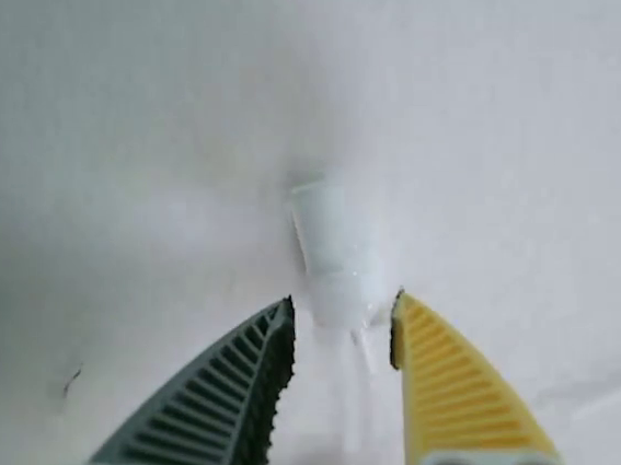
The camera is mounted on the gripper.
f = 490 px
The depth of the surface at (21, 121) is fourteen centimetres.
The distance from the surface at (202, 231) to the table at pixel (522, 125) is eleven centimetres.
The distance from the camera to the surface at (15, 337) comes out to fifteen centimetres.
The surface at (240, 25) lies at a distance from the surface at (249, 217) of about six centimetres.
The range from the camera to the table at pixel (522, 125) is sixteen centimetres.
The depth of the surface at (249, 217) is fifteen centimetres.
In the real scene, the surface at (85, 353) and the surface at (21, 121) are separated by seven centimetres, point to point.
In camera coordinates, the surface at (85, 353) has a depth of sixteen centimetres.
